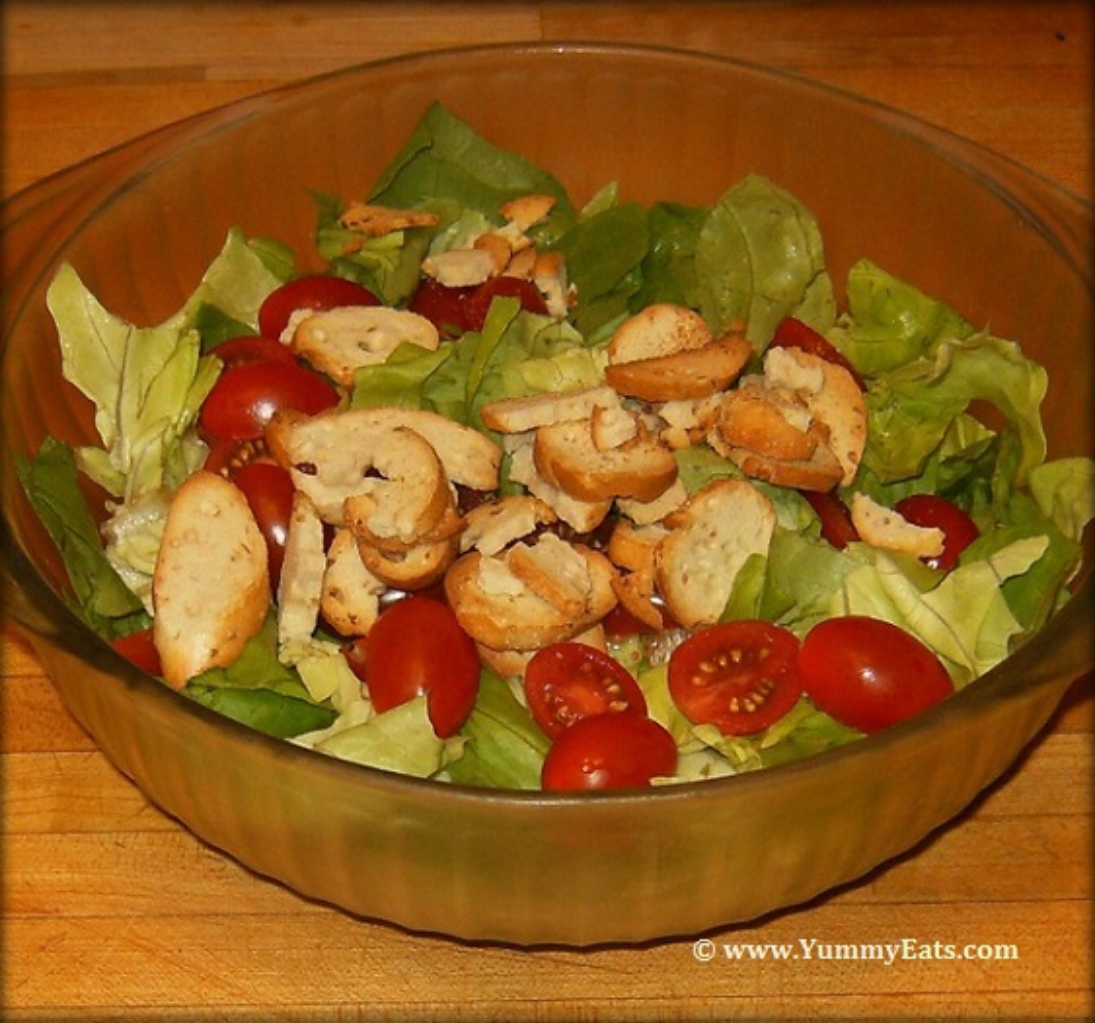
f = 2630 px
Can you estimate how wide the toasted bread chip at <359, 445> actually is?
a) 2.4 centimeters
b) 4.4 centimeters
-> a
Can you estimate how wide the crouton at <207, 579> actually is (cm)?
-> 2.3 centimeters.
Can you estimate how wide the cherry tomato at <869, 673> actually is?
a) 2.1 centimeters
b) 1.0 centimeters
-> a
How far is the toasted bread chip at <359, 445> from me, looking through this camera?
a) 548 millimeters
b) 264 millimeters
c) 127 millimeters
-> a
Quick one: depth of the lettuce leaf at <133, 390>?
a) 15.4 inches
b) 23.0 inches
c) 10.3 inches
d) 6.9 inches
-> b
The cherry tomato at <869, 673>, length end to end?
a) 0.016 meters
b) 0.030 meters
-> b
